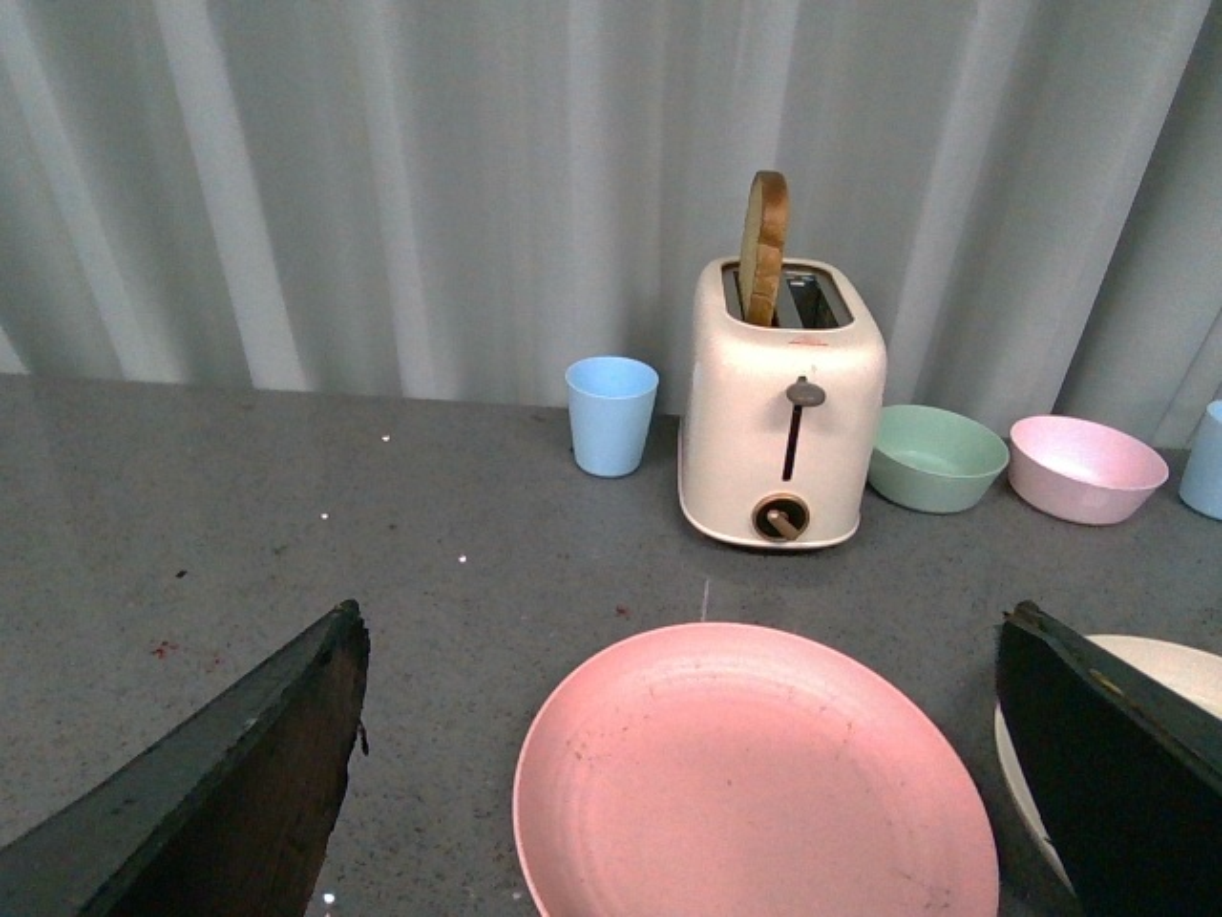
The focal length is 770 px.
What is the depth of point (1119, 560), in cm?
57.7
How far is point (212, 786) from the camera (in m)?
0.066
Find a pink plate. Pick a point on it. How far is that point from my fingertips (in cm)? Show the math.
Where the fingertips would meet: at (677, 630), depth: about 10.2 cm
Pink plate: at (715, 768), depth: about 40.9 cm
Forward = object depth - fingertip depth = 40.9 - 10.2 = 30.7 cm
Right of the fingertips: about 4.7 cm
Down from the fingertips: about 14.0 cm
Total distance = sqrt(forward^2 + right^2 + down^2) = sqrt(30.7^2 + 4.7^2 + 14.0^2) = 34.1 cm
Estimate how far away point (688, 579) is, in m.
0.545
